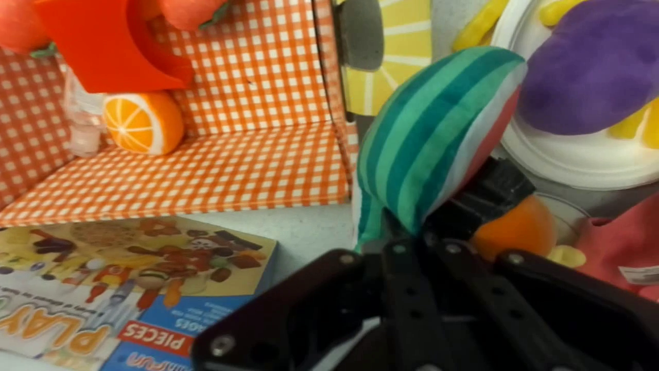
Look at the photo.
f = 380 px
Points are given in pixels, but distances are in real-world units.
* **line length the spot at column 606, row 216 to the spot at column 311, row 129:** 9.5 in
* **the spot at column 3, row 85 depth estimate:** 10.5 in
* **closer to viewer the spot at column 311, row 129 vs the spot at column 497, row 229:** the spot at column 497, row 229
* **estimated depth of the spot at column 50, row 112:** 11.6 in
